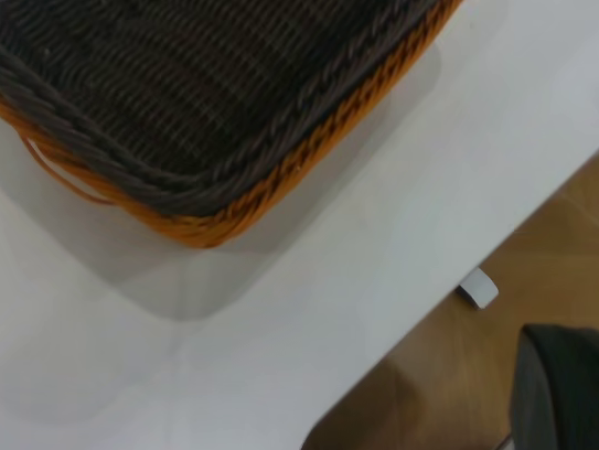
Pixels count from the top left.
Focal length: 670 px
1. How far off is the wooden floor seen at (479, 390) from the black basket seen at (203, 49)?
45.0 inches
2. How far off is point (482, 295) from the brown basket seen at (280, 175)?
47.6 inches
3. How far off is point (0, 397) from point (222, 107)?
8.7 inches
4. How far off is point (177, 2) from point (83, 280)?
8.2 inches
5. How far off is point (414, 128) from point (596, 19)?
8.6 inches
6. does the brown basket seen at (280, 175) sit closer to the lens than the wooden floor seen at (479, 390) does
yes
